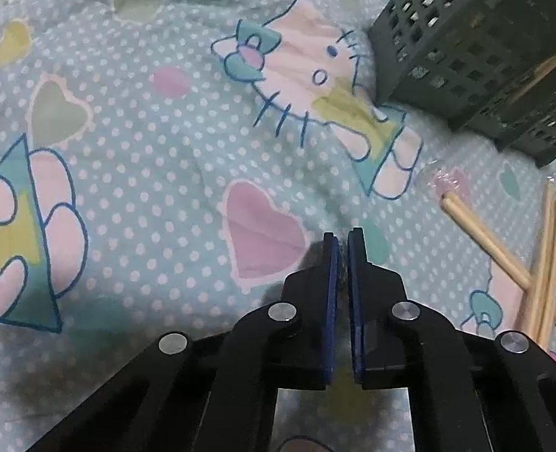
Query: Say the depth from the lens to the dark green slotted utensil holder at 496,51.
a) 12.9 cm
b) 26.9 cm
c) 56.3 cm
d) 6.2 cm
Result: a
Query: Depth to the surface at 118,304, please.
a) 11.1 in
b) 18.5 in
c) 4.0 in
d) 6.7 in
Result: c
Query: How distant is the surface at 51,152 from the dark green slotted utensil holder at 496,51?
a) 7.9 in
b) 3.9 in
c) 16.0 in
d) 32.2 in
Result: a
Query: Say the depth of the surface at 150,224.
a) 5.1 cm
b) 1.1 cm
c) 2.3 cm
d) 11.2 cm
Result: d
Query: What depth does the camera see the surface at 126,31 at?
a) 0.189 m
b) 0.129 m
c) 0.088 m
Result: b
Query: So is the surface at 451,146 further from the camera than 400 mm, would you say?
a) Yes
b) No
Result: b
